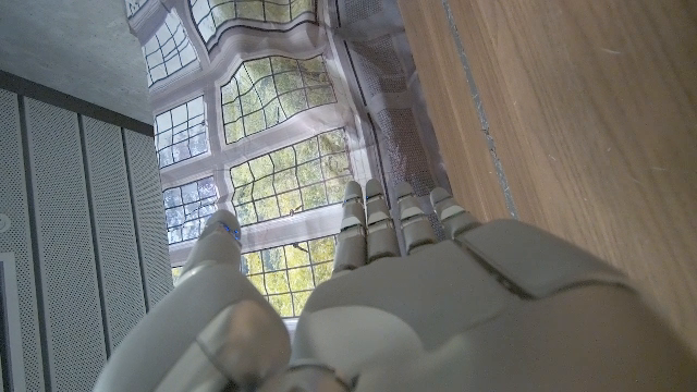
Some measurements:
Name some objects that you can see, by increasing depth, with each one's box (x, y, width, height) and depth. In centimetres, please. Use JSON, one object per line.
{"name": "window", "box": [230, 128, 122, 97], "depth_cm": 59.1}
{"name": "window", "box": [241, 235, 94, 83], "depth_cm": 60.6}
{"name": "window", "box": [221, 56, 114, 88], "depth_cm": 62.1}
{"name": "sheer white curtain", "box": [126, 0, 323, 318], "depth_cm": 64.2}
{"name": "window", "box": [163, 176, 55, 68], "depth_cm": 73.9}
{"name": "window", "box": [155, 97, 53, 72], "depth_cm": 74.4}
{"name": "window", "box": [143, 13, 53, 72], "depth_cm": 78.7}

